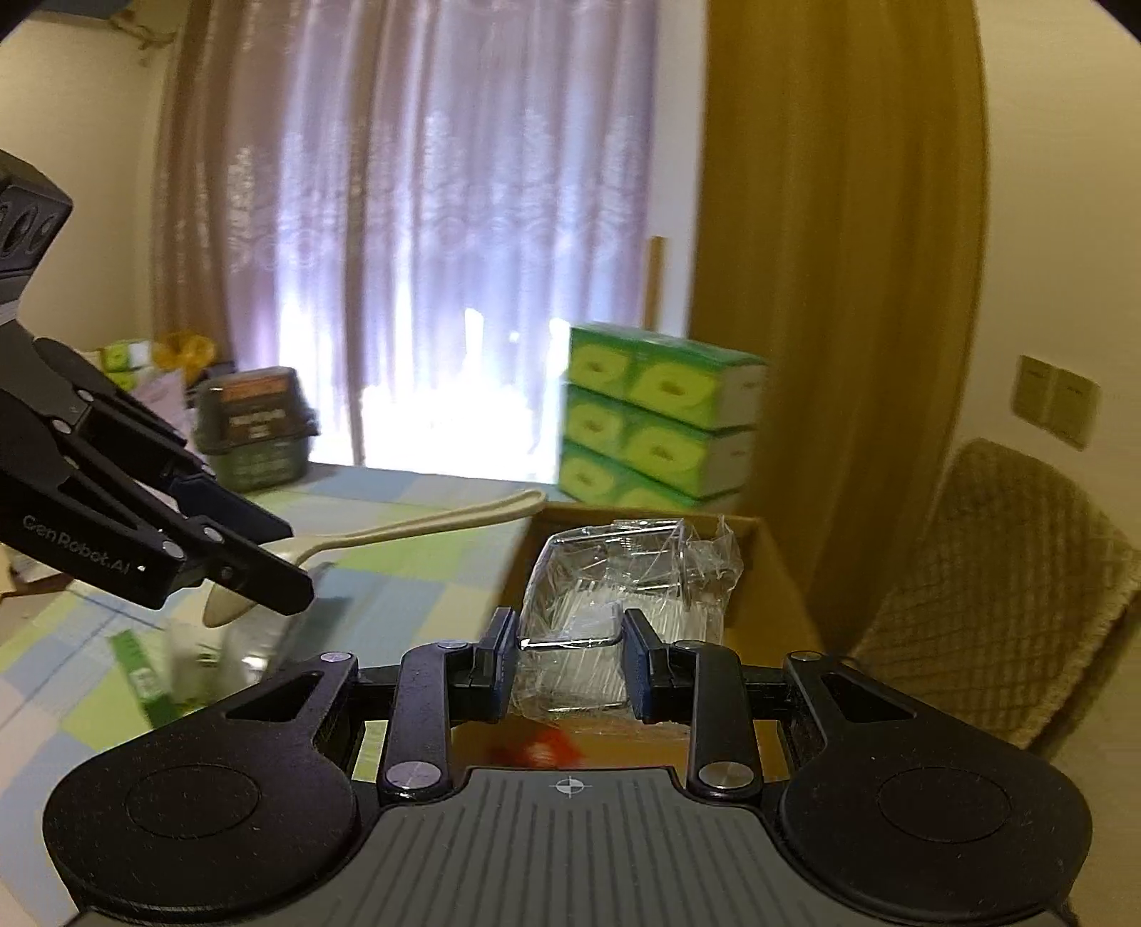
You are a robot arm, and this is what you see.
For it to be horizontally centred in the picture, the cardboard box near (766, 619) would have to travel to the left.
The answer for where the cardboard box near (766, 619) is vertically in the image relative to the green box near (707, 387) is down.
